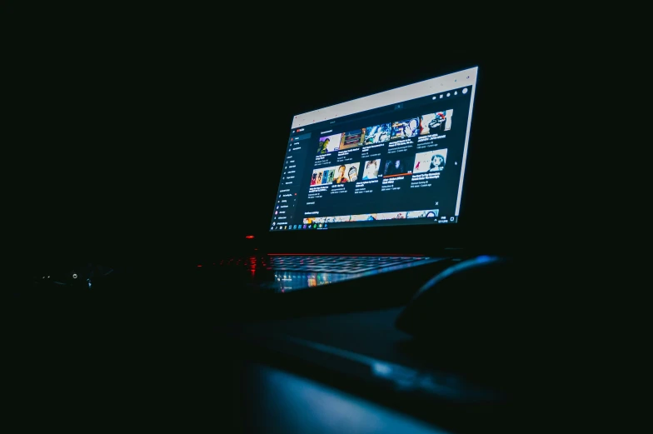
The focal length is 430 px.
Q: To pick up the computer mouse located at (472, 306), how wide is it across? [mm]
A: 70 mm
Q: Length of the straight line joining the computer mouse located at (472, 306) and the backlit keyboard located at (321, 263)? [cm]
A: 30.8 cm
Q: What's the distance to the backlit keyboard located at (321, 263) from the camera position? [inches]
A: 23.9 in
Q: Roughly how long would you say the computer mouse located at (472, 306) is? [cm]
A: 10.7 cm
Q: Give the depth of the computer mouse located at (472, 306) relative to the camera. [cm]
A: 32.3 cm
